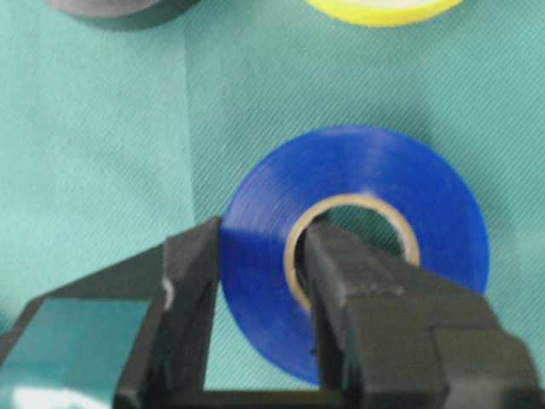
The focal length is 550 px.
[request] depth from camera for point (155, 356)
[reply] 3.3in from the camera.
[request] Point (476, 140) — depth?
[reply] 6.4in from the camera.
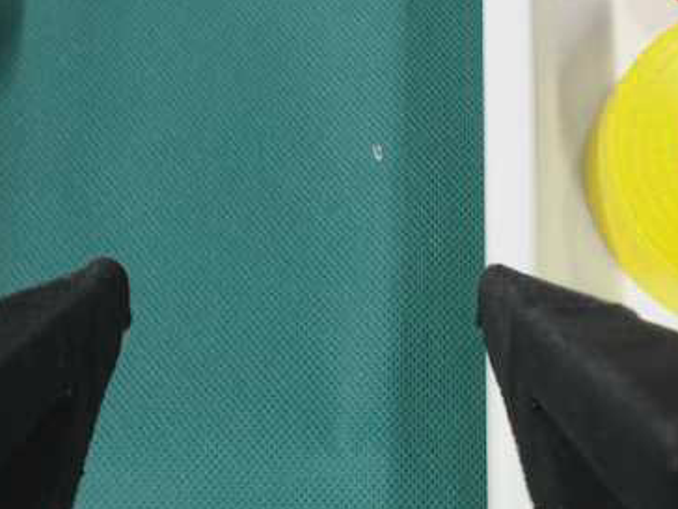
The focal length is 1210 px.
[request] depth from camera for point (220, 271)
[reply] 10.6in from the camera.
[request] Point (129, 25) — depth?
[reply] 11.2in from the camera.
